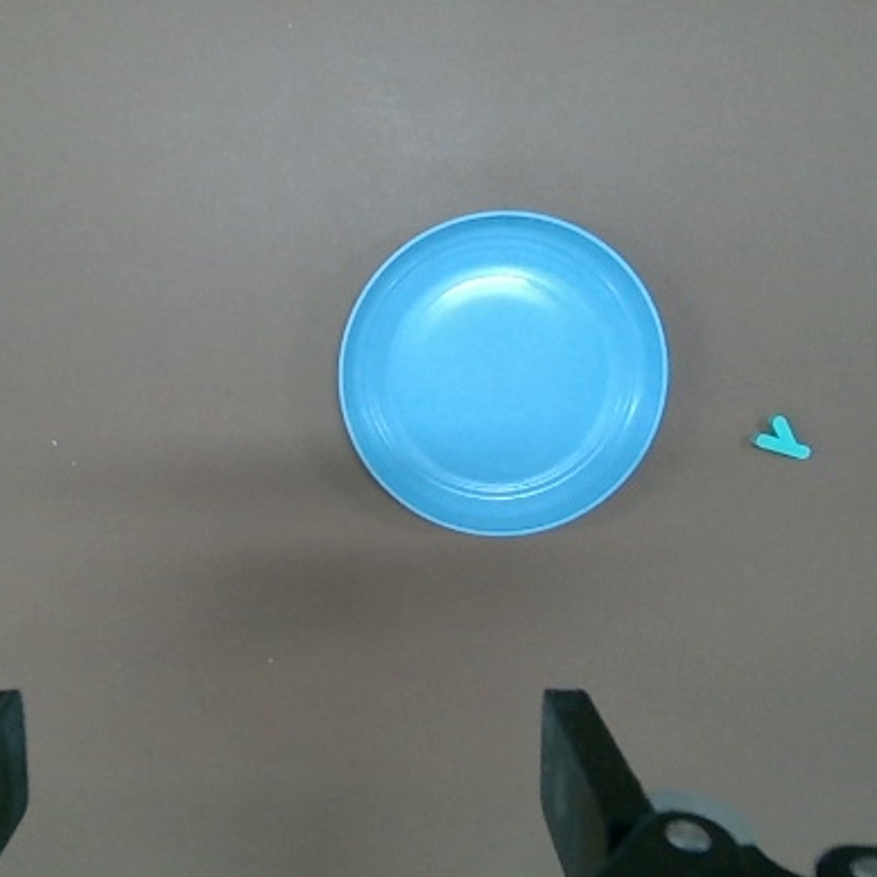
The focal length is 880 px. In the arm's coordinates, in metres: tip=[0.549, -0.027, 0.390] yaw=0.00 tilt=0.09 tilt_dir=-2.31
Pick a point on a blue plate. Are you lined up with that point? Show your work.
Blue plate: at (502, 355)
Going straight down, the gripper lands at: (360, 386)
Offset right in the picture ≈ 0.088 m
Offset up in the picture ≈ 0.015 m
Picture right, in the arm's axes = (cos(yaw), sin(yaw)) = (cos(0.00), sin(0.00)) = (1.000, 0.000)
Picture up, in the arm's axes = (-sin(yaw), cos(yaw)) = (0.000, 1.000)
Move = offset right × picture right + offset up × picture up = 0.088 × (1.000, 0.000) + 0.015 × (0.000, 1.000) = (0.088, 0.015) m
Target = tip + move = (0.549, -0.027) + (0.088, 0.015) = (0.637, -0.012) m
Distance to move = √(0.088² + 0.015²) = 0.089 m
Lined up (within 0.02 m)? 0.089 ≥ 0.02, so no
